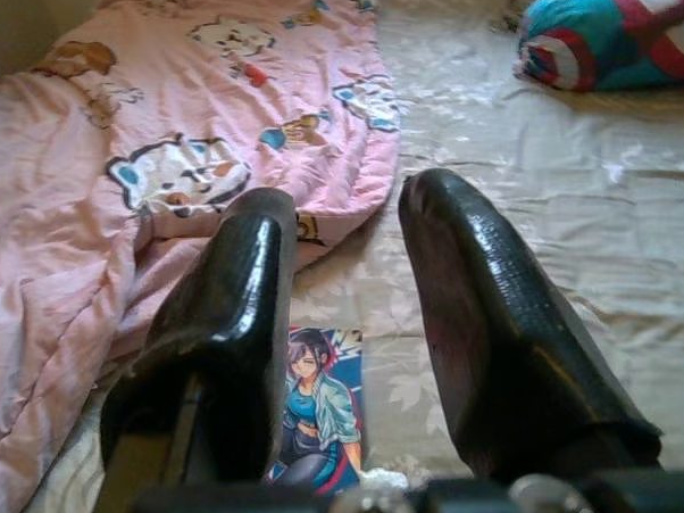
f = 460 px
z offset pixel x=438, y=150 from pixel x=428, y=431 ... 12.9 inches.
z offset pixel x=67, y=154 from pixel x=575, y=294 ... 3.6 inches.
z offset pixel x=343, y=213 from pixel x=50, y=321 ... 5.4 inches.
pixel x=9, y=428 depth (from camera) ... 14.0 inches.
